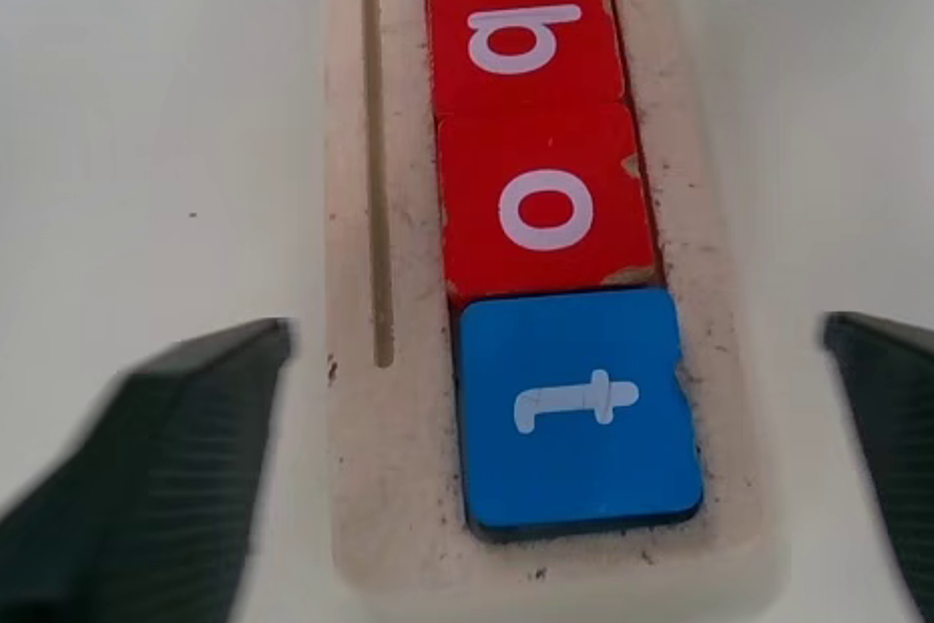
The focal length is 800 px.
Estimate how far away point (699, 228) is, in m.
0.120
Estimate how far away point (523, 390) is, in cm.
10.9
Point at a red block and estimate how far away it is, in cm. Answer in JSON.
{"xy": [523, 27], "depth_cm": 13.5}
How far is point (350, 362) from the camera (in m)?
0.116
